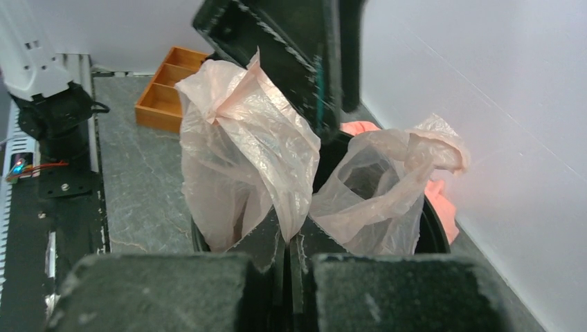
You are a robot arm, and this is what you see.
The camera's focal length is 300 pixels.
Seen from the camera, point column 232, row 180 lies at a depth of 13.5 cm.
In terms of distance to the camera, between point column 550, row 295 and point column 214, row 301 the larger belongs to point column 550, row 295.
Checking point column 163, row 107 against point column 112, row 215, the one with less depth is point column 112, row 215.
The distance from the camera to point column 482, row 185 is 67.2 cm.
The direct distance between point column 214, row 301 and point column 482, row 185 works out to 77.7 cm.
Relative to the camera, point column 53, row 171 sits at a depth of 49.0 cm.
